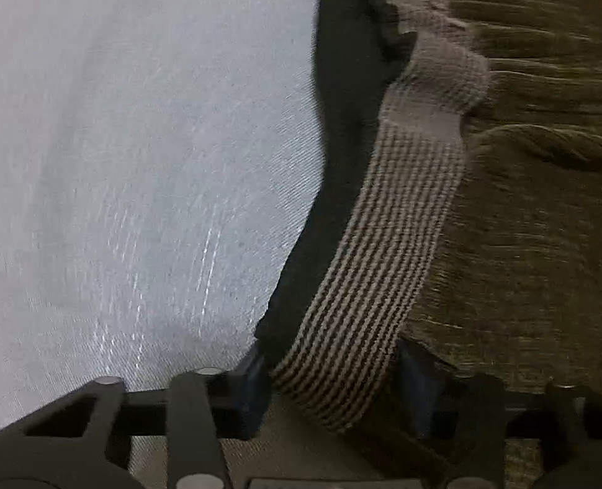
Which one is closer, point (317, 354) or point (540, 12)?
point (317, 354)

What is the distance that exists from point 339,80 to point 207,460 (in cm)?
13.6

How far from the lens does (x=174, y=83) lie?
0.543ft

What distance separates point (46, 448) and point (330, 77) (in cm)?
14.8

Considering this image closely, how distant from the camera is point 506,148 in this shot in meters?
0.155

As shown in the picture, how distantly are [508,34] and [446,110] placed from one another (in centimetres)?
5.3

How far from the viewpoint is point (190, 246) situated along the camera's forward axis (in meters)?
0.155

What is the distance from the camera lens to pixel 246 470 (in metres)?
0.140

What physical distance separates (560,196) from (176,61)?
0.505 feet

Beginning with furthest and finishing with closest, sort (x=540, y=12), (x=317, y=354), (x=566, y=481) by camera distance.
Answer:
1. (x=540, y=12)
2. (x=317, y=354)
3. (x=566, y=481)

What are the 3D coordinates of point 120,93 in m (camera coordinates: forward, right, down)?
(0.165, -0.070, -0.057)

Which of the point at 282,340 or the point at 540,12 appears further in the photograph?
the point at 540,12

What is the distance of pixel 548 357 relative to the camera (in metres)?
0.142

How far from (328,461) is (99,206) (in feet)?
0.376

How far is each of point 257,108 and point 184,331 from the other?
0.081 metres

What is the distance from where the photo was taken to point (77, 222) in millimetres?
154

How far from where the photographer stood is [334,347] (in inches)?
5.00

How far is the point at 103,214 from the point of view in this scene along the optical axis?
0.154 metres

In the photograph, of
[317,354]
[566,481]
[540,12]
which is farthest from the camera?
[540,12]

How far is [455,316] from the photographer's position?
144 mm

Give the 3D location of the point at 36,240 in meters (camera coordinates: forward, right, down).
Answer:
(0.153, -0.097, -0.001)

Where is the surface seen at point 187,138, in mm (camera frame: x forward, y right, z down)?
(161, -41, -37)

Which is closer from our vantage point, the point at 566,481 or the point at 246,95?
the point at 566,481
